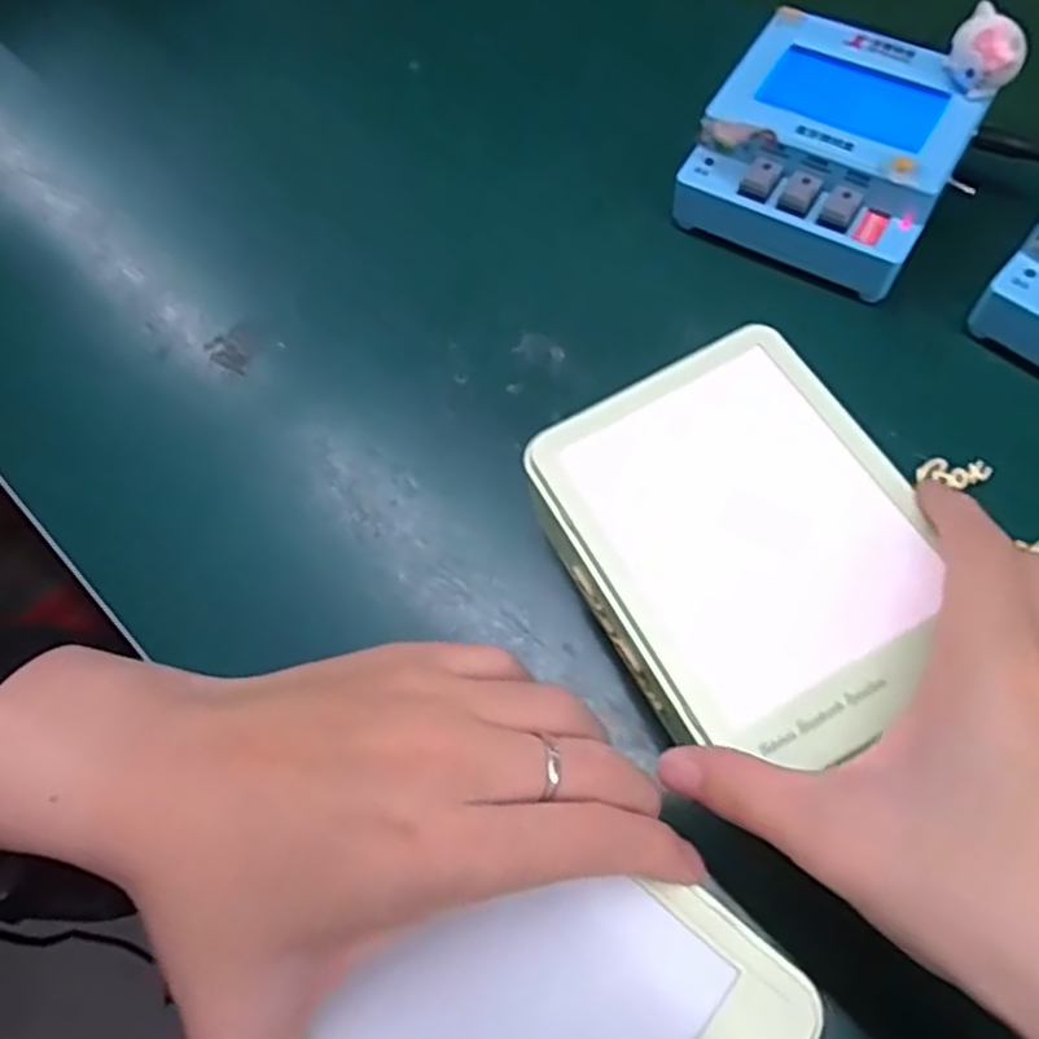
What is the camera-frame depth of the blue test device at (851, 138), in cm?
36.0
